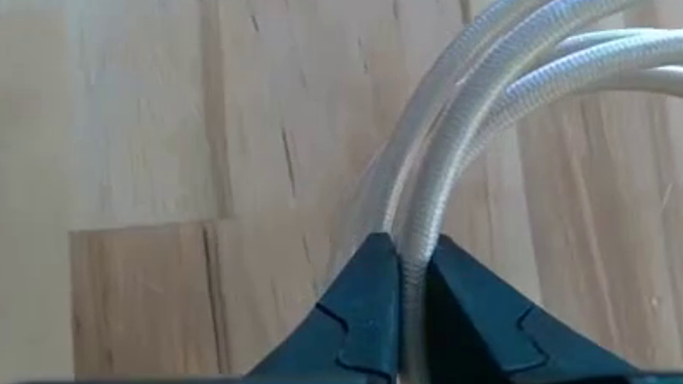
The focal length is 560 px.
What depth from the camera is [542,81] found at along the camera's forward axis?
101 millimetres

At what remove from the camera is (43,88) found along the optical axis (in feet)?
0.521

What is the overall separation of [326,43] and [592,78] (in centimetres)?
8.7

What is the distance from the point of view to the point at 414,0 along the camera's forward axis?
174mm

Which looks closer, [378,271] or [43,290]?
[378,271]

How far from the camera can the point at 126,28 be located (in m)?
0.163

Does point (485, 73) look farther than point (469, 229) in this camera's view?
No

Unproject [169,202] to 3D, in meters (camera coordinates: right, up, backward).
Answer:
(-0.048, -0.003, -0.159)

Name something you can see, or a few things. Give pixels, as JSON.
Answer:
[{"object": "white USB cable coil", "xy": [609, 40]}]

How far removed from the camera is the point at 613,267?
171 mm

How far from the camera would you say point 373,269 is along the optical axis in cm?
8.8

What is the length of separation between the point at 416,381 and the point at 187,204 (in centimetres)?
9.2

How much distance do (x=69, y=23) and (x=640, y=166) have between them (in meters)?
0.180

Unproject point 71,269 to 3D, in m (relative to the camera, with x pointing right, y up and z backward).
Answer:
(-0.073, -0.021, -0.155)

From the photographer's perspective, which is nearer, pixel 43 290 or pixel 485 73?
pixel 485 73

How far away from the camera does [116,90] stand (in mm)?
161

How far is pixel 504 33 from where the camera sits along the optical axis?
10.1cm
